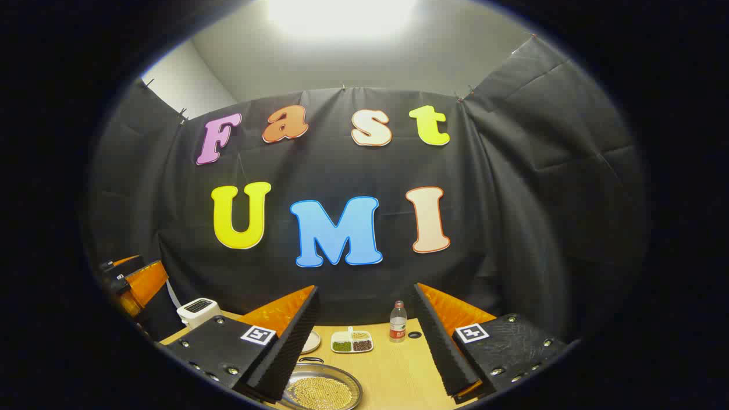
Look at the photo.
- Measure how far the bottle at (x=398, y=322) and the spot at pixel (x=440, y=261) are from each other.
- 352 mm
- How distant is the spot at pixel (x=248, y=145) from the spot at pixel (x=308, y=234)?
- 559 mm
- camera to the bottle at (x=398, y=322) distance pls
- 505 mm
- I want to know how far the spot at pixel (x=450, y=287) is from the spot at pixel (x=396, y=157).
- 703 mm
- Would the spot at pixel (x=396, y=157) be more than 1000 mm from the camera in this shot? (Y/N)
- N
